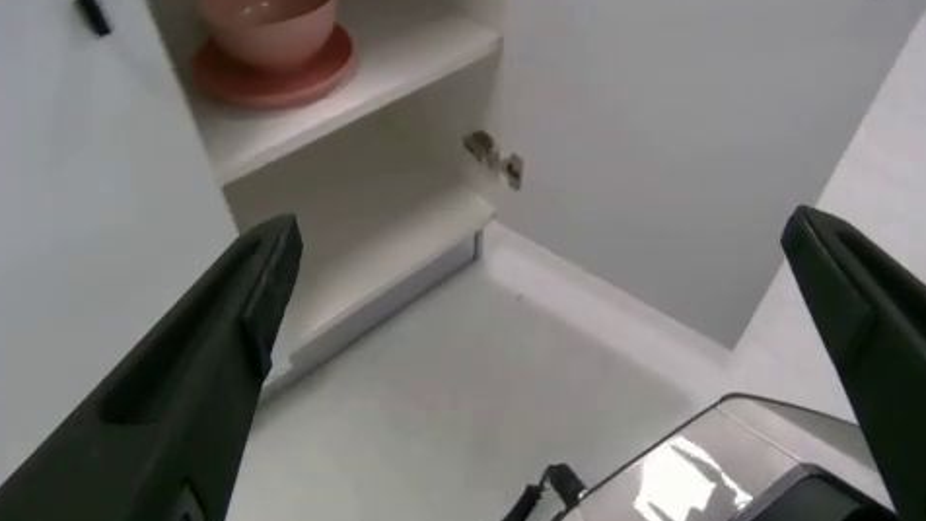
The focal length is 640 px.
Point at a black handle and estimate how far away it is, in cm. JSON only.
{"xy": [86, 0], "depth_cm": 40.5}
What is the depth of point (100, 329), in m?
0.562
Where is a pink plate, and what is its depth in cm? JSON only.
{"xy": [251, 88], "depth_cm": 64.8}
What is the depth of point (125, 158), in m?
0.493
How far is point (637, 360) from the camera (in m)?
0.958
